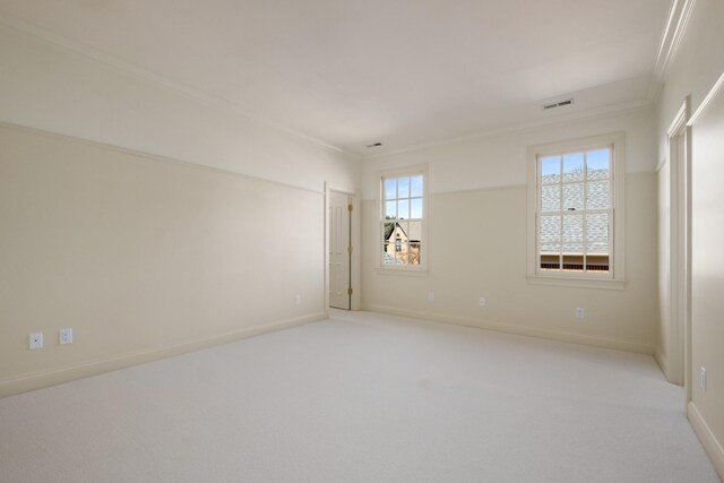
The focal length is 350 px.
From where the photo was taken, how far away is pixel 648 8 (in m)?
2.41

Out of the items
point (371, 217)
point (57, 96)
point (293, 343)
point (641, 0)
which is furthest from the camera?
point (371, 217)

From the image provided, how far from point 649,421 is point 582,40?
287 cm

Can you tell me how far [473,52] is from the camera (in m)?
2.96

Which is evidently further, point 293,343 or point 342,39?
point 293,343

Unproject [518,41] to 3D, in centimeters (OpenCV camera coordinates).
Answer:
(127, -162, 281)

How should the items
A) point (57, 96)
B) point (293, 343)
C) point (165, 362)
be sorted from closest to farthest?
point (57, 96)
point (165, 362)
point (293, 343)

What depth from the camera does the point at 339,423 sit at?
225 centimetres

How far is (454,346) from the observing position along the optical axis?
4.07 meters

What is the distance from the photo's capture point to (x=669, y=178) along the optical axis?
304 cm

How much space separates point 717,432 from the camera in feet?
6.00

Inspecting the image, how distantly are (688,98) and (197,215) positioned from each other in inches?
173

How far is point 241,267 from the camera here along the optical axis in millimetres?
4328

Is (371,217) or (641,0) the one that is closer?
(641,0)

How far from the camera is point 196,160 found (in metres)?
3.87

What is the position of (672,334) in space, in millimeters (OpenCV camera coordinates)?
(2696, 805, 3006)

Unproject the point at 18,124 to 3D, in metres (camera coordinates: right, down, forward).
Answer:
(-2.65, -0.90, 2.67)

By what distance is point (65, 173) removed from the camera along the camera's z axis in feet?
9.53

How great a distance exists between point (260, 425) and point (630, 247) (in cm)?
426

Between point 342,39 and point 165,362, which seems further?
point 165,362

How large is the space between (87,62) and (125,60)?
0.28 metres

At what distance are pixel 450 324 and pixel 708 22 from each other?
4.17 m

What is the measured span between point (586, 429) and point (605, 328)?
2.36 metres
